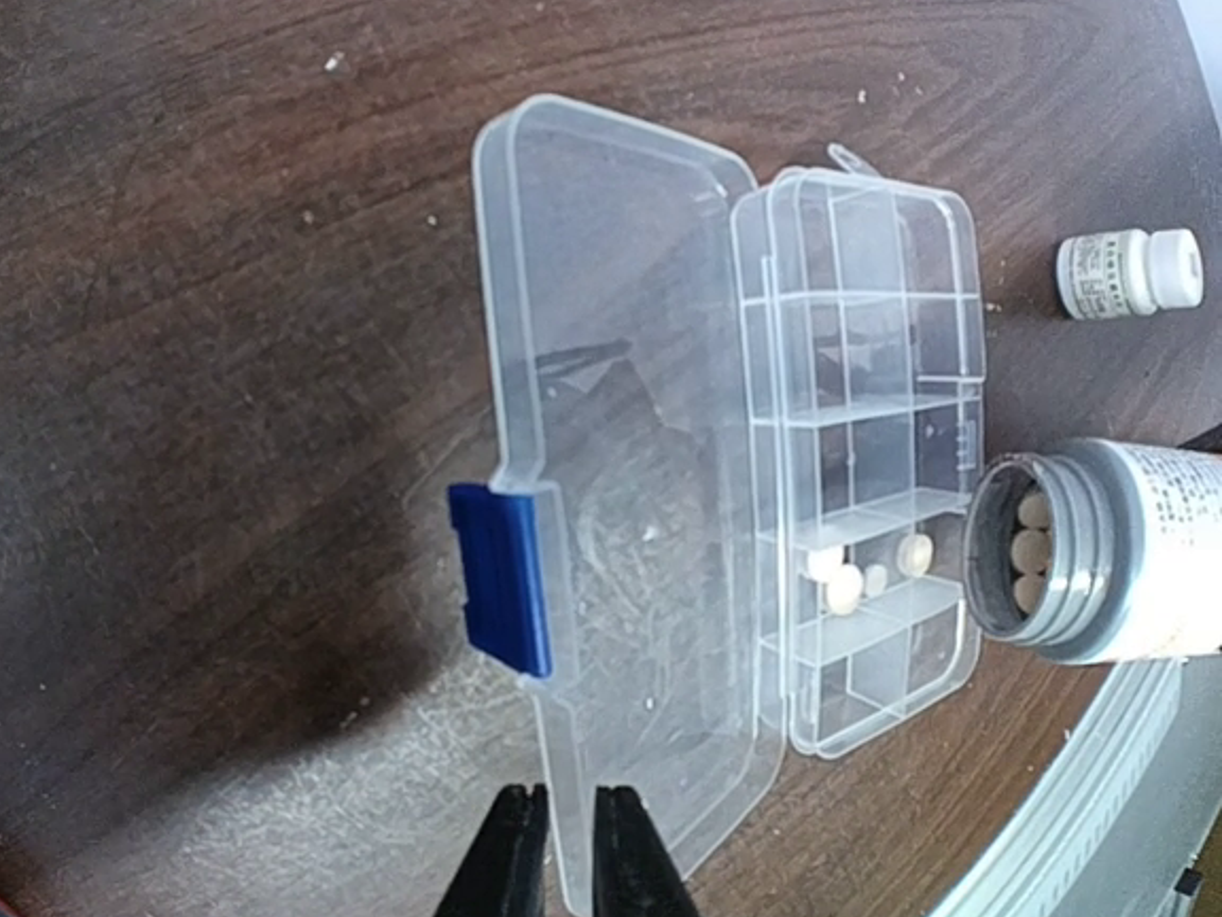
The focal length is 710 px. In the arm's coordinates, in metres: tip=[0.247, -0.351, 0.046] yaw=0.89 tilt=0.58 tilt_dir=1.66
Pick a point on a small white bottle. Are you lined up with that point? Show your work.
Small white bottle: pixel (1129, 272)
Going straight down, the gripper lands at: (482, 723)
Gap right in the image ≈ 0.204 m
Gap up in the image ≈ 0.107 m
Image right, in the arm's axes = (cos(yaw), sin(yaw)) = (cos(0.89), sin(0.89)) = (0.629, 0.777)
Image up, in the arm's axes = (-sin(yaw), cos(yaw)) = (-0.777, 0.629)
Move = gap right × image right + gap up × image up = 0.204 × (0.629, 0.777) + 0.107 × (-0.777, 0.629) = (0.045, 0.226) m
New position = tip + move = (0.247, -0.351) + (0.045, 0.226) = (0.292, -0.125) m
Distance to move = √(0.045² + 0.226²) = 0.230 m
Lined up (within 0.02 m)? 0.230 ≥ 0.02, so no
